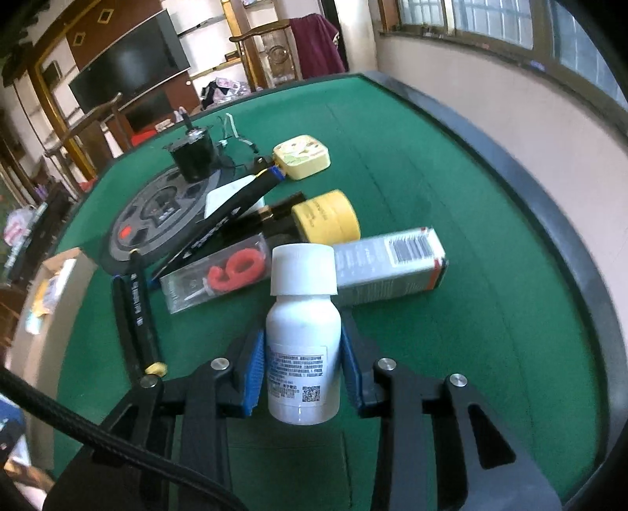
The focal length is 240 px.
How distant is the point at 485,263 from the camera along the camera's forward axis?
0.441ft

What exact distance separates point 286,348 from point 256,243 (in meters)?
0.09

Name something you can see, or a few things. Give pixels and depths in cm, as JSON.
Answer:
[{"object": "white plastic pill bottle", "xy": [303, 334], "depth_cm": 9.0}, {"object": "green felt worktop", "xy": [451, 334], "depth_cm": 11.6}]

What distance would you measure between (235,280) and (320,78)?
0.59 meters

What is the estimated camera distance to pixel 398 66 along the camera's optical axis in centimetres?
117.7

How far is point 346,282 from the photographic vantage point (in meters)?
0.12

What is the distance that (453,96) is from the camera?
872mm

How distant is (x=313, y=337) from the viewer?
0.09 m

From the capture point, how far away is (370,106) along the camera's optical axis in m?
0.33

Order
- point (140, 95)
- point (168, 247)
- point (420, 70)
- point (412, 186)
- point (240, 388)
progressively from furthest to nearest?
point (140, 95) → point (420, 70) → point (168, 247) → point (412, 186) → point (240, 388)

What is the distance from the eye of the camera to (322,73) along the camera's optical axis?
2.885 ft

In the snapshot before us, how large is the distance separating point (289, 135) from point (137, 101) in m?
2.31

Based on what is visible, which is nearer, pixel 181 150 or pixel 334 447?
pixel 334 447

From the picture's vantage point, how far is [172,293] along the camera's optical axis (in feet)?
0.52

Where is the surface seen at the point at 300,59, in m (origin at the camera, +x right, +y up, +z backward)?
(-0.004, 0.950, -0.865)

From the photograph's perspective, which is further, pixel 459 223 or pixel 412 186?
pixel 412 186

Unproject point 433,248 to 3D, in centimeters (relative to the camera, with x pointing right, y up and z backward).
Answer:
(7.3, 0.6, -12.0)

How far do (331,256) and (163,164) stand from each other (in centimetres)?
42.0
